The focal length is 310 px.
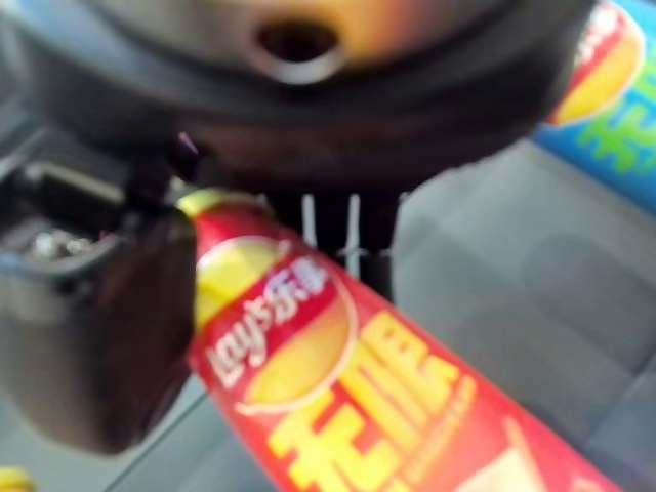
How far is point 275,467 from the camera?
6.3 centimetres

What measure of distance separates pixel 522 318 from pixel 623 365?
6.1cm

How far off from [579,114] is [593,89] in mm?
10

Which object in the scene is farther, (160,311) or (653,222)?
(653,222)

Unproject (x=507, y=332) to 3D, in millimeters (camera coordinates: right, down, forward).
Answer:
(124, 52, 212)

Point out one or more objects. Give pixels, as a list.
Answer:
- blue can (615, 92)
- red chip can (338, 379)

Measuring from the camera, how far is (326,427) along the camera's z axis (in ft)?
0.21

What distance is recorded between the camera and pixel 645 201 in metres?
0.14

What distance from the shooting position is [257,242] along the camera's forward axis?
0.261ft

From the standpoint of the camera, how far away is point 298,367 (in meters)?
0.07

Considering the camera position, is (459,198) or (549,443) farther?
(459,198)

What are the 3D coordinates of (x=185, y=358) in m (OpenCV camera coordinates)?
(-0.033, 0.024, 0.072)

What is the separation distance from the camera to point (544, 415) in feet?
0.63

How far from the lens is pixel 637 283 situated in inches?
8.12

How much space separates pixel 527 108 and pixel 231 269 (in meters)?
0.07

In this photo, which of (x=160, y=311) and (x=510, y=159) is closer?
(x=160, y=311)

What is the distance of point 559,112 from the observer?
13.6cm

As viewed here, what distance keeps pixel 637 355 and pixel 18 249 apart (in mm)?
290
